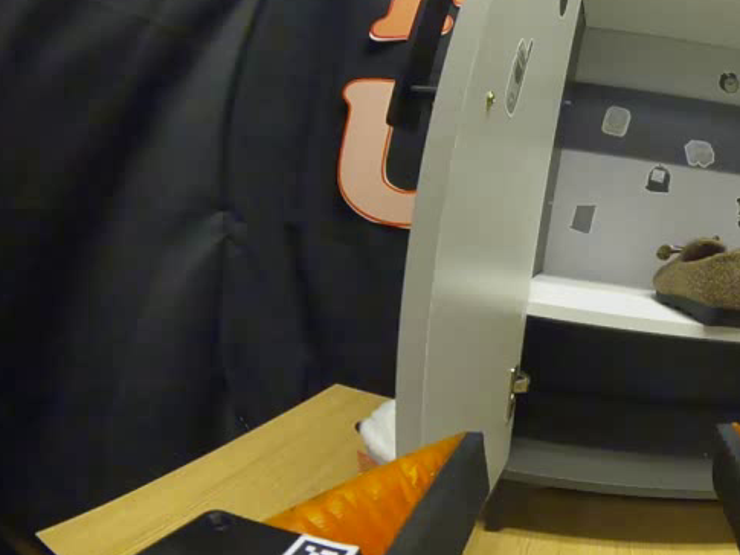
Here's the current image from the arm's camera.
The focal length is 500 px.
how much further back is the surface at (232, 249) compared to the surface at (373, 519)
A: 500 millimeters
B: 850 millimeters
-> B
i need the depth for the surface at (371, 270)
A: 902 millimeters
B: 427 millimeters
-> A
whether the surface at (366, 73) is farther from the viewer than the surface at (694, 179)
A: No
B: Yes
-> B
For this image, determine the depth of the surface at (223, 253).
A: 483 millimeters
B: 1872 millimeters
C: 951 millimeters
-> C
